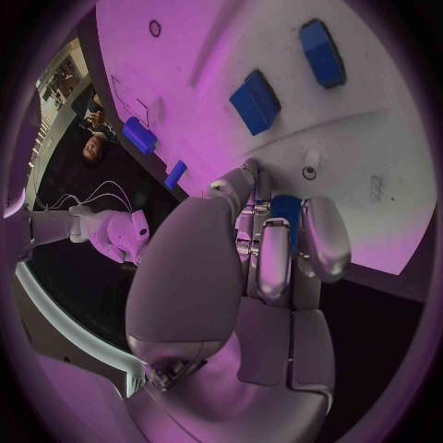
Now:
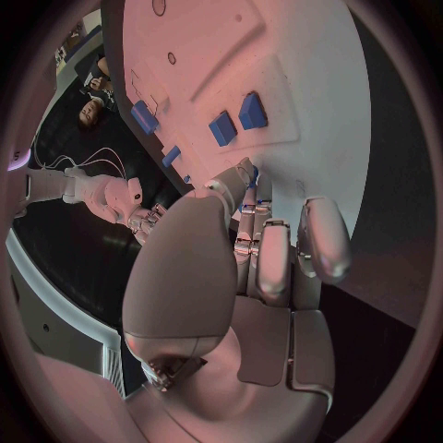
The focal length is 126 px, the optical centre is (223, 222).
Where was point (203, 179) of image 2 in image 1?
hidden
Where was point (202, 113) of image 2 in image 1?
[212, 95]
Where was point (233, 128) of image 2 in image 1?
[274, 100]
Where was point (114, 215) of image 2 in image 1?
[120, 254]
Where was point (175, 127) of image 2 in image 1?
[176, 137]
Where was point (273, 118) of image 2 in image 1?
[352, 69]
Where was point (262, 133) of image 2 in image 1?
[329, 100]
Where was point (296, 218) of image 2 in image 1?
[360, 228]
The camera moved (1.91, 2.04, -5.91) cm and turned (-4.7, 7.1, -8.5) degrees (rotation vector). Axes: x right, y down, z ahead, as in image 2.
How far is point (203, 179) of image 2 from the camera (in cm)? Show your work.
Same point in image 1: hidden, so can't triangulate
Depth ≈ 25.6 cm
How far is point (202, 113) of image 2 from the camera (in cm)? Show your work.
Same point in image 1: (212, 95)
Lens distortion: too large to triangulate
Depth ≈ 12.8 cm
